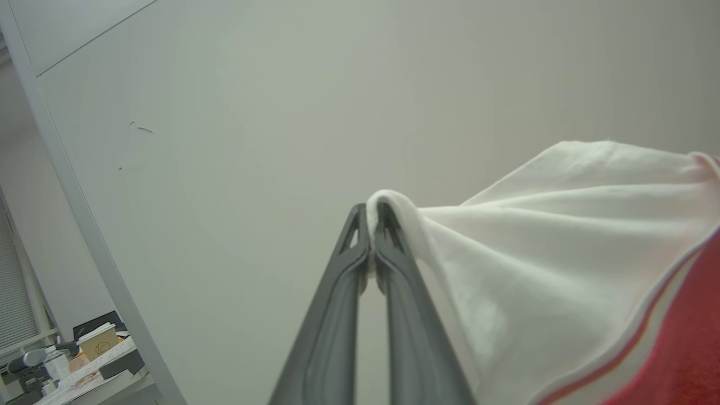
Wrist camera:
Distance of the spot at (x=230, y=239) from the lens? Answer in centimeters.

27.1 centimeters

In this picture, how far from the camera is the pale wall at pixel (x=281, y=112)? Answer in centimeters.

31.1 centimeters

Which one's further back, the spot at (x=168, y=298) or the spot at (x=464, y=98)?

the spot at (x=464, y=98)

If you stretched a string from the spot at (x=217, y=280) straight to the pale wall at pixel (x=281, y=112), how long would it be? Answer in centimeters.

19.0 centimeters

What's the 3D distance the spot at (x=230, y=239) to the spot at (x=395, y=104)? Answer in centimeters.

23.2 centimeters

